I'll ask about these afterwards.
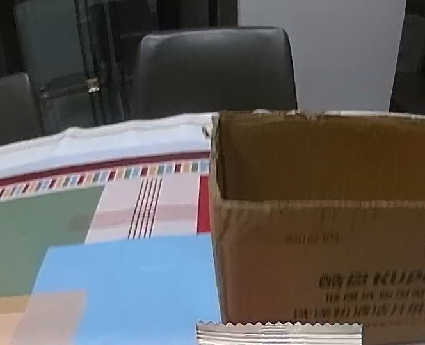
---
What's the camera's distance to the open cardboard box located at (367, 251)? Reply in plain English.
Close to 22.9 cm.
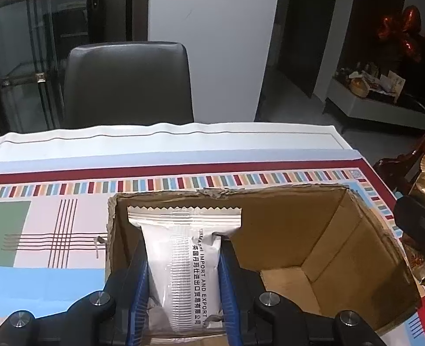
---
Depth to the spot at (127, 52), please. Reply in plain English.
That's 70.3 cm.
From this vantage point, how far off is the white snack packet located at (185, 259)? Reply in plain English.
That's 9.8 cm.
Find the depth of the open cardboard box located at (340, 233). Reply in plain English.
Maybe 26.5 cm.
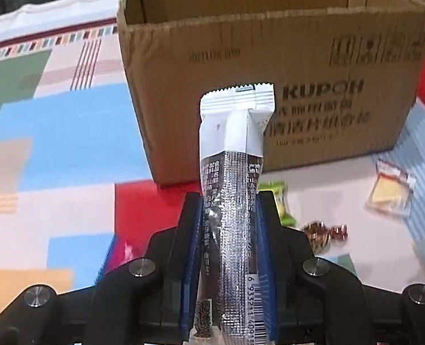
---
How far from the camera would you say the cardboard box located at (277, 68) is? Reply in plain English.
Depth: 21.8 cm.
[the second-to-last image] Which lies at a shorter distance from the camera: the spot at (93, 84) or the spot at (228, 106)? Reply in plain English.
That's the spot at (93, 84).
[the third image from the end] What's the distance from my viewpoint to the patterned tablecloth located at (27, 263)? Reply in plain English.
42.6 cm or so.
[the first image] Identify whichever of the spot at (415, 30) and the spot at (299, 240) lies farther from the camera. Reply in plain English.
the spot at (415, 30)
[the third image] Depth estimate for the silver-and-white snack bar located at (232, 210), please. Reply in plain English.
11.5 cm from the camera.
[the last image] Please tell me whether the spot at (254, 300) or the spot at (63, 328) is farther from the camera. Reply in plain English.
That would be the spot at (254, 300).
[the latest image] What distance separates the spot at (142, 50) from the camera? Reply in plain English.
Approximately 19.7 cm.
